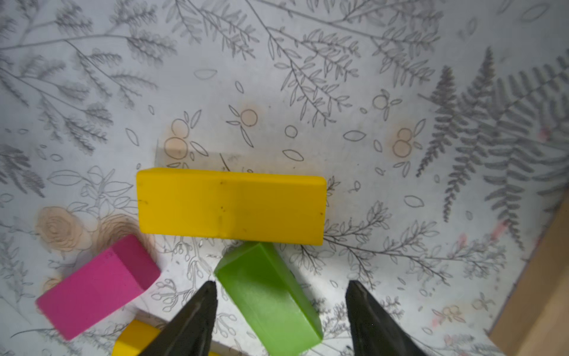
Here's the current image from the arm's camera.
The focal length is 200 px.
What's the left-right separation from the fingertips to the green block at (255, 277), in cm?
left by 1.4 cm
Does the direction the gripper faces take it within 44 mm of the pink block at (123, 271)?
no
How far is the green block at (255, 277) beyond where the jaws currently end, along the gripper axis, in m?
0.006 m
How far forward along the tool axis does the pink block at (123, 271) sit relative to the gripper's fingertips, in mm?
10 mm
